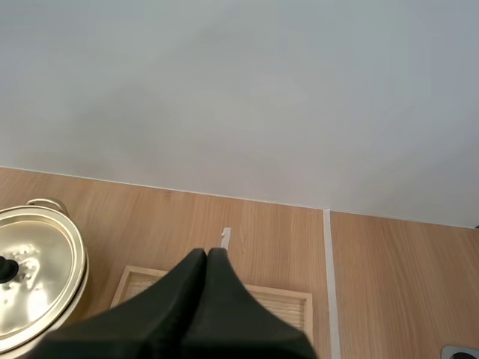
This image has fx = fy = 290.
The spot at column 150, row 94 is 202 millimetres above the work surface.
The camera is 425 millimetres above the work surface.
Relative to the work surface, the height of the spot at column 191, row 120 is 168 millimetres.
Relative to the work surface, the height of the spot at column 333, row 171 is 104 millimetres.
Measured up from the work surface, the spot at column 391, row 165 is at 130 millimetres.
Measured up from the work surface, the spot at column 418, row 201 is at 57 millimetres.
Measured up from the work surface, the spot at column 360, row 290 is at 0 millimetres.
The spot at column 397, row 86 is 250 millimetres above the work surface.
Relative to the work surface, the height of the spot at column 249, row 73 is 245 millimetres.
